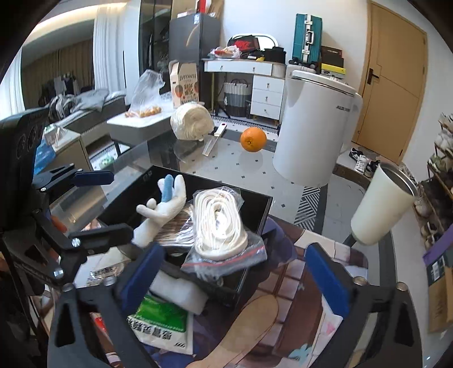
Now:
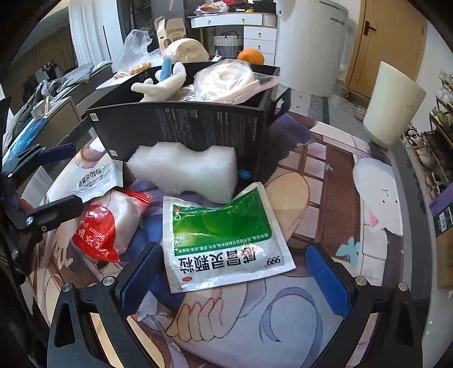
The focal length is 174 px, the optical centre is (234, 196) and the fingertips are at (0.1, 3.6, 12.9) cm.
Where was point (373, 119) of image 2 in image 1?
[360, 223]
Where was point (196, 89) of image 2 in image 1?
[194, 220]
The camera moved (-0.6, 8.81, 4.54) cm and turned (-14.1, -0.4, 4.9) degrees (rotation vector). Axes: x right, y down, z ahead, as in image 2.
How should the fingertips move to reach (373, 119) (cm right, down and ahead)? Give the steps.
Match in image 1: (360, 223)
Lens distortion: too large to triangulate
Depth: about 18.4 cm
Right of the camera: about 21.3 cm
Down from the camera: about -11.8 cm
Offset = (right, down, depth) - fingertips = (21.3, -11.8, 18.4) - (0.1, 3.6, 12.9) = (21.2, -15.4, 5.5) cm
Between the fingers? no
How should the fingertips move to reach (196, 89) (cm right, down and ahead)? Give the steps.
Match in image 1: (194, 220)
Lens distortion: too large to triangulate
Depth: about 14.1 cm
Right of the camera: about -3.7 cm
Down from the camera: about -10.3 cm
Offset = (right, down, depth) - fingertips = (-3.7, -10.3, 14.1) - (0.1, 3.6, 12.9) = (-3.8, -13.9, 1.2) cm
Between the fingers? no
